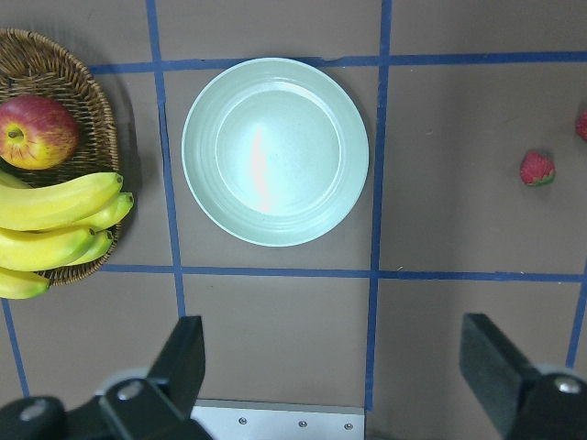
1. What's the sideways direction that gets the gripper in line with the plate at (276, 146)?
Left.
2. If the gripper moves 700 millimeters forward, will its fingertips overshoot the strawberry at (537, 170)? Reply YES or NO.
YES.
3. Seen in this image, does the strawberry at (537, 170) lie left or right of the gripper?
Right.
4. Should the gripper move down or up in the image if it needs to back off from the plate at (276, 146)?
Down.
